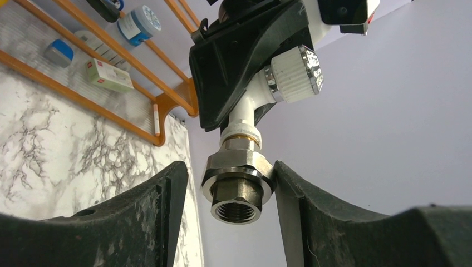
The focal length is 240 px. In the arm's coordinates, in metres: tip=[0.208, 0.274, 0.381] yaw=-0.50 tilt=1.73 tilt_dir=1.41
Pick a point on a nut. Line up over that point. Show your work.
Nut: at (238, 186)
Going straight down, the gripper lands: left of the picture
Gap right in the picture ≈ -0.006 m (measured in the arm's xy plane; from this camera angle, the point appears right of the landing spot)
Gap up in the picture ≈ -0.031 m
Picture right, in the arm's axes = (cos(yaw), sin(yaw)) = (cos(-0.50), sin(-0.50)) = (0.878, -0.479)
Picture up, in the arm's axes = (-sin(yaw), cos(yaw)) = (0.479, 0.878)
Move = gap right × picture right + gap up × picture up = -0.006 × (0.878, -0.479) + (-0.031) × (0.479, 0.878) = (-0.020, -0.024) m
Target = tip + move = (0.208, 0.274) + (-0.020, -0.024) = (0.188, 0.250) m
Distance to move = √((-0.020)² + (-0.024)²) = 0.031 m
Lined up before the move (within 0.02 m)? 0.031 ≥ 0.02, so no
